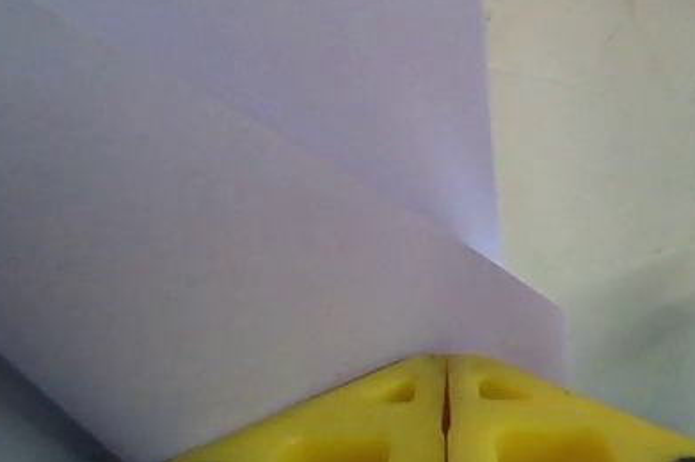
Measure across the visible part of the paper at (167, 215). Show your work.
Physical size ≈ 3.1 cm
Edge pixels: (53, 397), (235, 108)
Size in the image = sqrt((235 - 53)^2 + (397 - 108)^2) = 342 px
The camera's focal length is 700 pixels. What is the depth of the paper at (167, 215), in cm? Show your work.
Depth = focal length * physical size / size in the image = 700 * 3.1 / 342 = 6.3 cm
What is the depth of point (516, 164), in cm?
11.2
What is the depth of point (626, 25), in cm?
13.0
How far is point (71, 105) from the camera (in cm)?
6.1
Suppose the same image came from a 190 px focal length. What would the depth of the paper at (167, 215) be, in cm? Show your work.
Depth = focal length * physical size / size in the image = 190 * 3.1 / 342 = 1.7 cm
